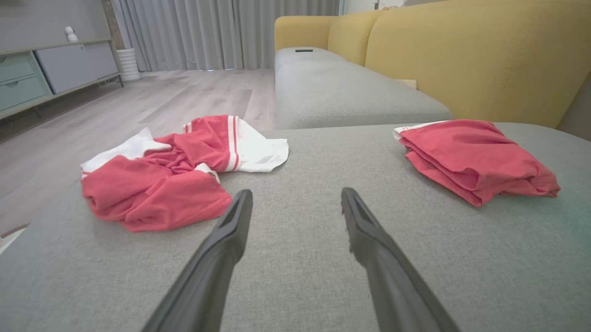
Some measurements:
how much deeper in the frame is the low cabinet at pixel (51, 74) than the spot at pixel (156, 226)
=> About 1.388 metres.
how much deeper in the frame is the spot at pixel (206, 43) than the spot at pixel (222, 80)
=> About 0.587 metres.
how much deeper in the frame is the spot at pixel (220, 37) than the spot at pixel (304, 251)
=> About 3.128 metres.
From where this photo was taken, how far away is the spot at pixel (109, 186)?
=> About 0.224 metres.
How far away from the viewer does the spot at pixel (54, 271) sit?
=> About 0.206 metres.
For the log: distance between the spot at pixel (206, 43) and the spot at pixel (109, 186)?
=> About 3.906 metres.
